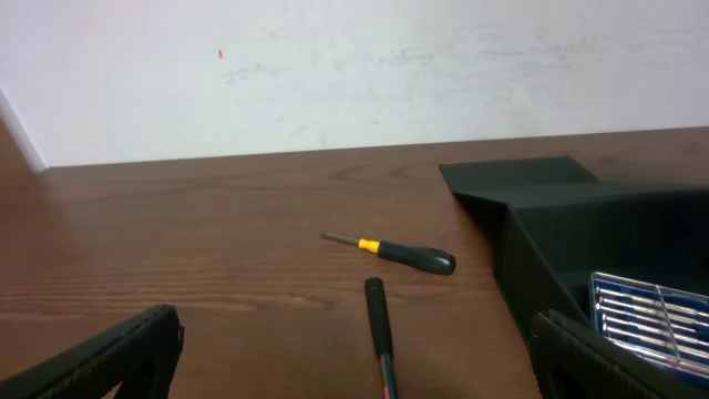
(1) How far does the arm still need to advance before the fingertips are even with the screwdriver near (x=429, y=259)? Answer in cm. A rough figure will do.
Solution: 21 centimetres
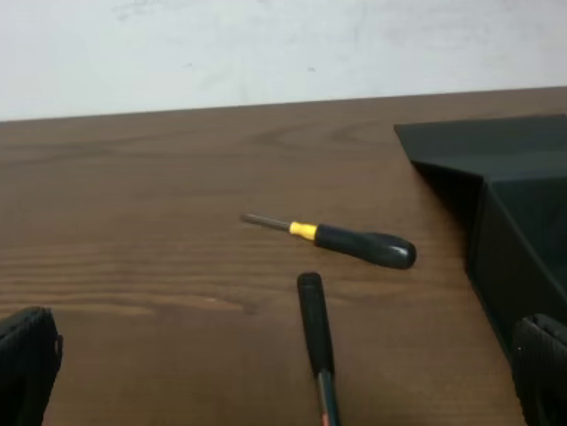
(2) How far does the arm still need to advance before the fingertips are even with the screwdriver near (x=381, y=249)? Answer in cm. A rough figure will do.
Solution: 21 centimetres
